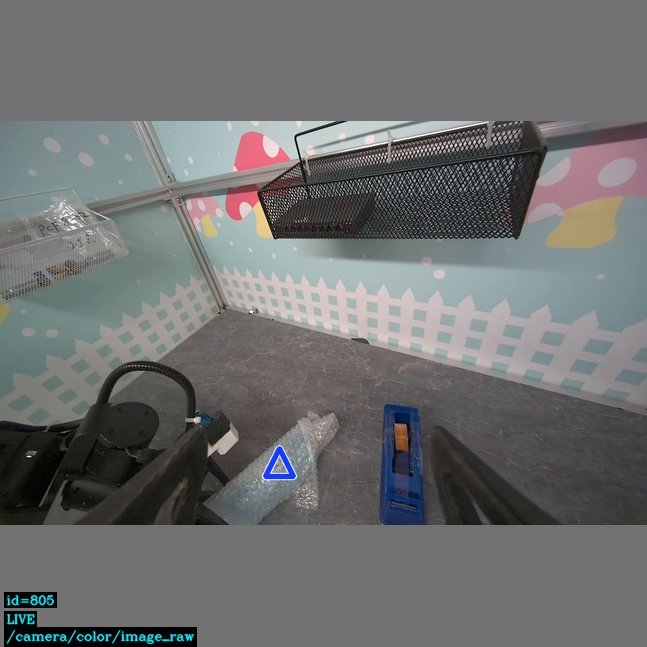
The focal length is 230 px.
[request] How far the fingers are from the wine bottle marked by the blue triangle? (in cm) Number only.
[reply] 35.7
